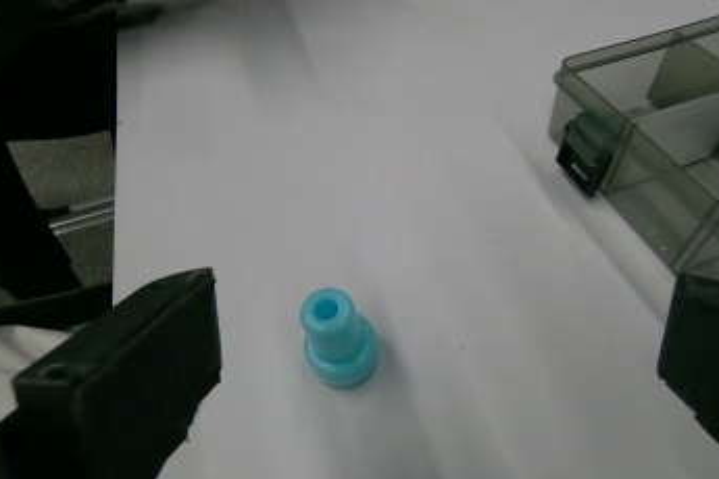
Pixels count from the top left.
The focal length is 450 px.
Input: How wide does the hand have to open to take the cap located at (336, 338) in inches?
Output: 1.0 inches.
Input: What's the z-distance of the cap located at (336, 338) from the camera in inches?
Output: 5.7 inches.
